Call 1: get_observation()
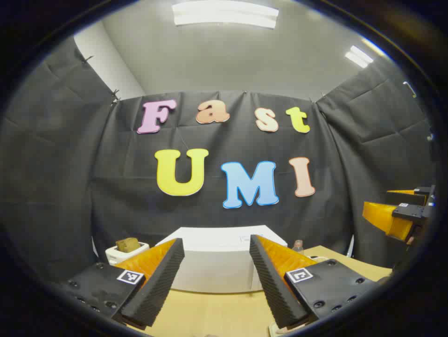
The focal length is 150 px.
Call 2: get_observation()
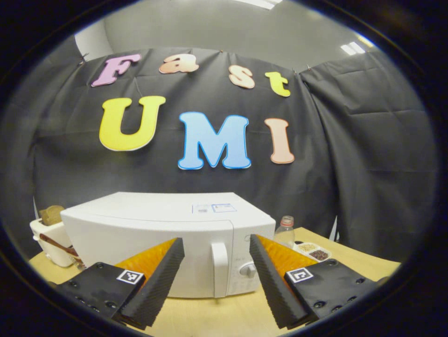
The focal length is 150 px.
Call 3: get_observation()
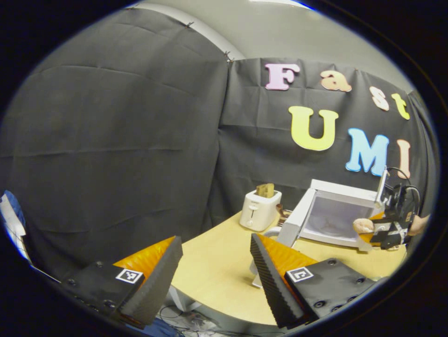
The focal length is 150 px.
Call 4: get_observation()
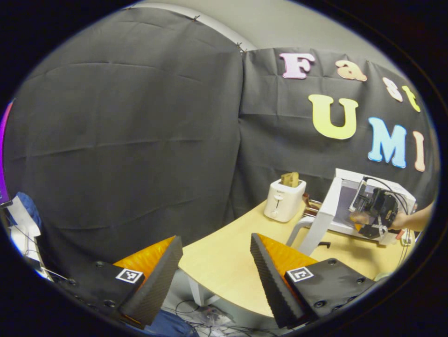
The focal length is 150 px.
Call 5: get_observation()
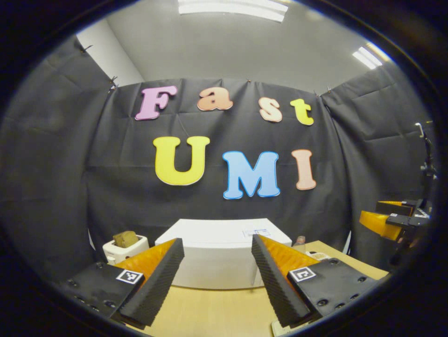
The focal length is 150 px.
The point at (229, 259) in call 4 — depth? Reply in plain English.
It's roughly 0.386 m from the lens.
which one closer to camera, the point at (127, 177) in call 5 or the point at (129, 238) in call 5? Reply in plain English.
the point at (129, 238) in call 5
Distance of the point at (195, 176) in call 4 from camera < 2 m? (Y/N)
Y
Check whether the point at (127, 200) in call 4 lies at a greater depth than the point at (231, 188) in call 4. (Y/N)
N
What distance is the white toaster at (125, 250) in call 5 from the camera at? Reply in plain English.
Depth: 0.398 m.
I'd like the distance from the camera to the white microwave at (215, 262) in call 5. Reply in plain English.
Somewhere near 0.363 m.
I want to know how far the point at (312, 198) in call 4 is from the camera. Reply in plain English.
Looks like 0.876 m.
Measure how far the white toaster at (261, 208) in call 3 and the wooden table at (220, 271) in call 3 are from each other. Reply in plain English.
Roughly 0.342 m.
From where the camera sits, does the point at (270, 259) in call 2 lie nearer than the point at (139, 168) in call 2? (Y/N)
Y
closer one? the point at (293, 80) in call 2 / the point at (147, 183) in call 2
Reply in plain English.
the point at (147, 183) in call 2
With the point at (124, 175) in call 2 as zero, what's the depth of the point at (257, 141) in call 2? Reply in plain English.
It's 0.199 m deeper.
